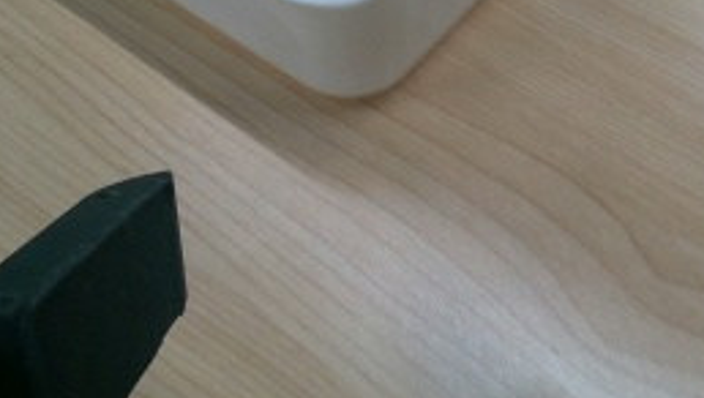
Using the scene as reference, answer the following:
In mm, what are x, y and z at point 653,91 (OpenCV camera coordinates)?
(99, -35, 187)

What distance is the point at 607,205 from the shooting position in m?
0.168

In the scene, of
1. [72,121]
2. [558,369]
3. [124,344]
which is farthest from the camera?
[72,121]

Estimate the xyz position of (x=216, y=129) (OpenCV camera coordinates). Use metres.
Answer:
(-0.042, -0.022, 0.191)

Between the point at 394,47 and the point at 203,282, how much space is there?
0.277 feet

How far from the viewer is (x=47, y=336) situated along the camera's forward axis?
64mm

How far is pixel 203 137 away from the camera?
0.190 m

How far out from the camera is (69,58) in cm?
21.0

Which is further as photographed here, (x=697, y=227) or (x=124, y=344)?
(x=697, y=227)

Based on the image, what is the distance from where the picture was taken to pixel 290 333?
15.7 cm

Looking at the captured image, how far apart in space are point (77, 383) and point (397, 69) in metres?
0.134

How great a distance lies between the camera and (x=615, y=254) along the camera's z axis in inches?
6.32

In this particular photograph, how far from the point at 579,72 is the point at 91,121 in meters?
0.161

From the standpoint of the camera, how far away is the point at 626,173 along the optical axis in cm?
17.3

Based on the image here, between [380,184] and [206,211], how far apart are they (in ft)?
0.169

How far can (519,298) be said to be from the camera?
157 millimetres

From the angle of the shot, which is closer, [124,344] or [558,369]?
[124,344]

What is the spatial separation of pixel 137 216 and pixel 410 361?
0.091 metres

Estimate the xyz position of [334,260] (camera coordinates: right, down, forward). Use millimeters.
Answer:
(-5, 17, 166)

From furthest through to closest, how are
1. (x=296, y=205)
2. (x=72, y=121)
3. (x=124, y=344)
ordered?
(x=72, y=121) → (x=296, y=205) → (x=124, y=344)

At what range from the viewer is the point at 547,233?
0.165m

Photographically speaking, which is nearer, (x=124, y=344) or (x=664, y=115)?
(x=124, y=344)

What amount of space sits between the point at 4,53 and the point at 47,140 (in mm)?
47
